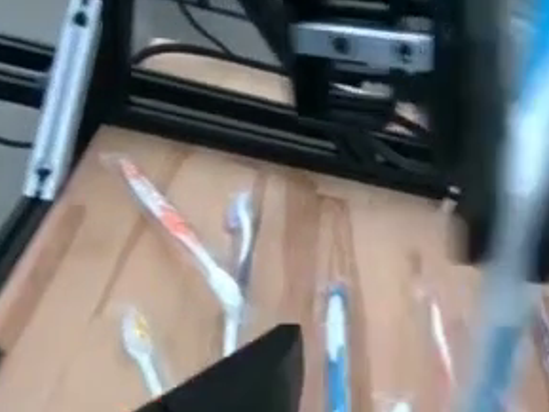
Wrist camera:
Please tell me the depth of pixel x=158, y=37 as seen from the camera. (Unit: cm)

about 68.6 centimetres

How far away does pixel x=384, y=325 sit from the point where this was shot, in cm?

about 42.9 centimetres

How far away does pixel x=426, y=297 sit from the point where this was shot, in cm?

about 45.8 centimetres

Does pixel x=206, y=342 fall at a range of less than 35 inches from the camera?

yes

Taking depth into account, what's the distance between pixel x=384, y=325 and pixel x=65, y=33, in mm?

about 314 millimetres

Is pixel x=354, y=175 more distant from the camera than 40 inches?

no

